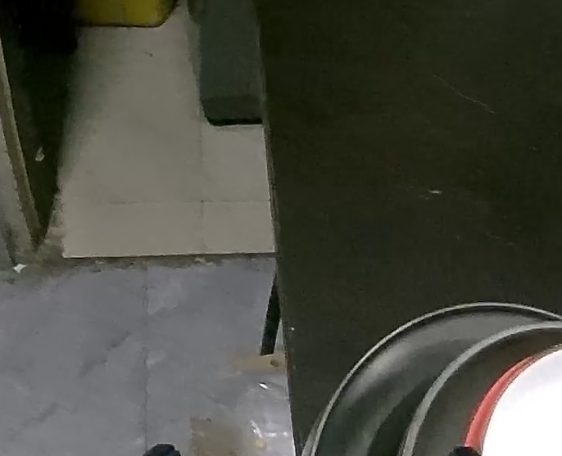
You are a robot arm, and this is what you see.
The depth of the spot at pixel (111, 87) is 1.527 metres.
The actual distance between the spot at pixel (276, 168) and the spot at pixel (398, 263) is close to 0.080 metres.
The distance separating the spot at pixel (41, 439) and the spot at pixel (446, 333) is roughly 0.904 metres.
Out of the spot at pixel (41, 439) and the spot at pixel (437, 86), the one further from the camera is the spot at pixel (41, 439).
